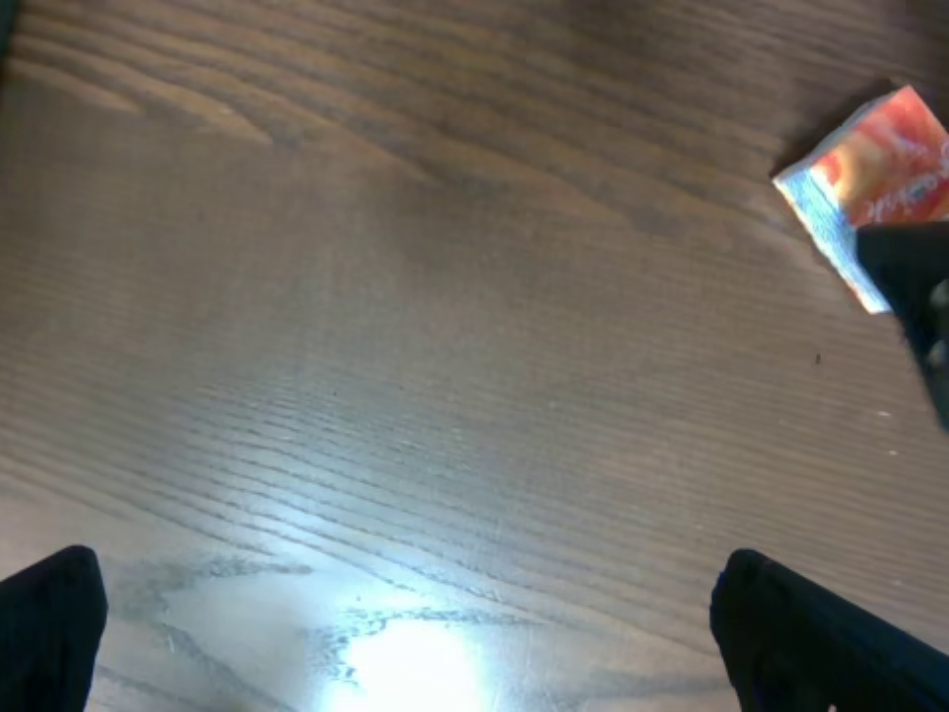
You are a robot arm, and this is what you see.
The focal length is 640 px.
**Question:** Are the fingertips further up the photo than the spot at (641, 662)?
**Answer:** yes

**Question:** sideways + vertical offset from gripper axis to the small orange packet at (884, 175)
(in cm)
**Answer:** right: 18.9 centimeters; up: 2.7 centimeters

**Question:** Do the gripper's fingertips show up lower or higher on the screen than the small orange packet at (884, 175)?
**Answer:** lower

